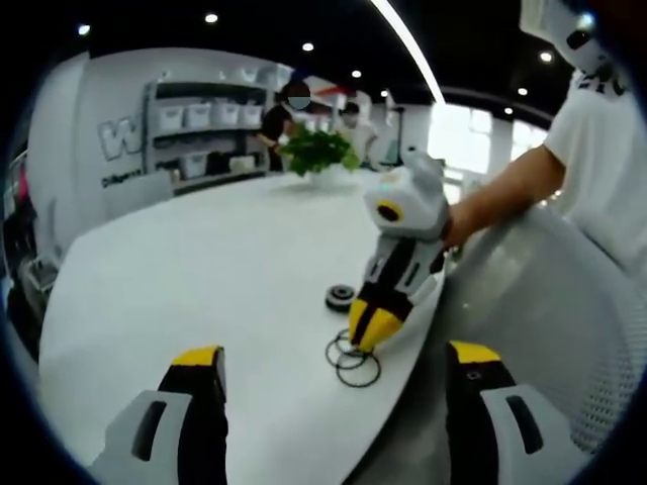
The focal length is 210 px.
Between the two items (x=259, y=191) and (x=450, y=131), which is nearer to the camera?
(x=259, y=191)

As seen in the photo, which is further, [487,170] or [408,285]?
[487,170]

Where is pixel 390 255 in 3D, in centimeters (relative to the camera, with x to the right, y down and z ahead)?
(6.6, 0.8, 23.1)

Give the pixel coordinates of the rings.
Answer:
[356, 362]

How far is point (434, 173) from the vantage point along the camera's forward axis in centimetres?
17.0

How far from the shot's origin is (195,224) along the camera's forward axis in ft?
1.780

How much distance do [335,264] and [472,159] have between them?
5096 mm

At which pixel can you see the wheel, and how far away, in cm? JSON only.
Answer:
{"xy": [340, 298], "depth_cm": 27.0}

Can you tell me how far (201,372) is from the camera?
2.72 inches

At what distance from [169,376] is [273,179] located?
1323mm

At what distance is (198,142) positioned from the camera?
2.064 metres

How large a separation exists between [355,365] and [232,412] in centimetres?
13.3

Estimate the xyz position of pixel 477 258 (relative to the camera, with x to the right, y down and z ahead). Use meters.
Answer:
(0.245, 0.018, 0.300)

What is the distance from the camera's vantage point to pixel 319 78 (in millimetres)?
3067

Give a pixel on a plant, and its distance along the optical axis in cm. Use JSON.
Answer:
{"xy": [314, 152], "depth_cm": 84.9}

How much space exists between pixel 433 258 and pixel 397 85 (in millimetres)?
5474

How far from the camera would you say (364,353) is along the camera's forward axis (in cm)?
21.3

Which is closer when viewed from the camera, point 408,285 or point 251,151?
point 408,285

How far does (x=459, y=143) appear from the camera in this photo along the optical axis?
3855 millimetres

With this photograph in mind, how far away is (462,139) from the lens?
378.7 cm
